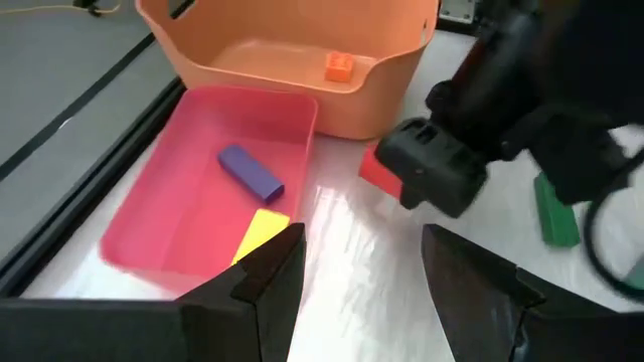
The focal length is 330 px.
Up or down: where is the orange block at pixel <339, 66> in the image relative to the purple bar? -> Up.
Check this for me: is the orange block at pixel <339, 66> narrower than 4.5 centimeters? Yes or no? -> Yes.
